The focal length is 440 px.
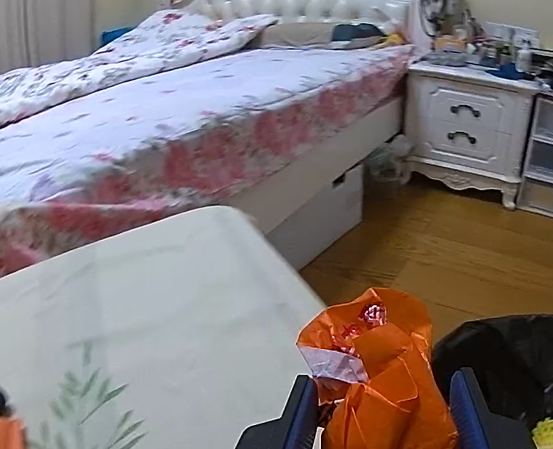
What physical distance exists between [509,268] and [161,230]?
129.2 cm

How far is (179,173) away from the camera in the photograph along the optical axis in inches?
32.32

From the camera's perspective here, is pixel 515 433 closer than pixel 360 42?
Yes

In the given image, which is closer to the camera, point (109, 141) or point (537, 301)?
point (109, 141)

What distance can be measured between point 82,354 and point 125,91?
1132 millimetres

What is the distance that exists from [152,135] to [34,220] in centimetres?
29.8

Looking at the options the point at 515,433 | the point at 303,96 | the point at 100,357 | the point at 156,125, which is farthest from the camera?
the point at 303,96

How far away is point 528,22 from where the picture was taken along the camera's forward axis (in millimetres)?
1647

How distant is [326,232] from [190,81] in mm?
675

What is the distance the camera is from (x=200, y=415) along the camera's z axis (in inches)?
8.17

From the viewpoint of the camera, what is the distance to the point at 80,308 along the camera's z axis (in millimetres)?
300

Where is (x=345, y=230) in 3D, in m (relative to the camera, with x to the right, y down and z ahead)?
(0.252, 0.023, 1.563)

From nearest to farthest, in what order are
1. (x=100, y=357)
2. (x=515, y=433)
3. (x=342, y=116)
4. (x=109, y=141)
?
(x=515, y=433)
(x=100, y=357)
(x=109, y=141)
(x=342, y=116)

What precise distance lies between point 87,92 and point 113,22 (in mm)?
2151

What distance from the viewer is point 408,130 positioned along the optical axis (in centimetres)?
177.3

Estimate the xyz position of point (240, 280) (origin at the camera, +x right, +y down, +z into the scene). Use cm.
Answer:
(-2.6, 3.9, 30.6)

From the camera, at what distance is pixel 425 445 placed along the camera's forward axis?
0.295 feet

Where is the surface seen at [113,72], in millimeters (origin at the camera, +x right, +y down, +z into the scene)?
(-608, -549, 1423)

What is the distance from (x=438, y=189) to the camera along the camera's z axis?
185.1cm

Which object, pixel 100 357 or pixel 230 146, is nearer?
pixel 100 357

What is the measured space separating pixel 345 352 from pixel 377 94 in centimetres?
149.7

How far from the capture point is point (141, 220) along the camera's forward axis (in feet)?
2.262

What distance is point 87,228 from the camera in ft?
1.995
